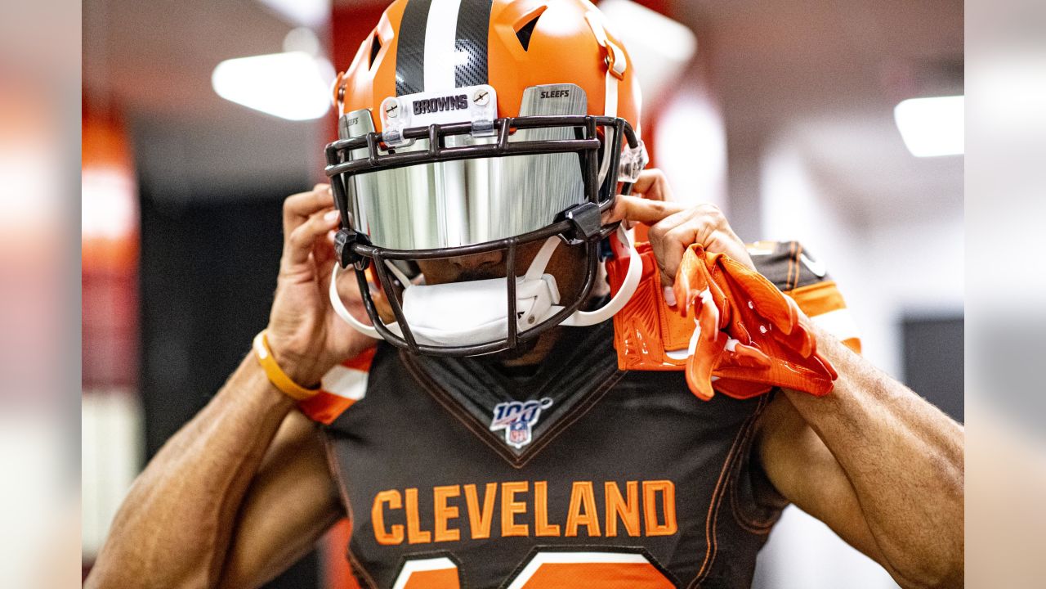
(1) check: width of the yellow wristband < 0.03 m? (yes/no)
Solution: Yes.
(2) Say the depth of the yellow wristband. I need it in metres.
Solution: About 1.008 m.
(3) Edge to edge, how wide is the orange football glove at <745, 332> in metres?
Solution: About 0.095 m.
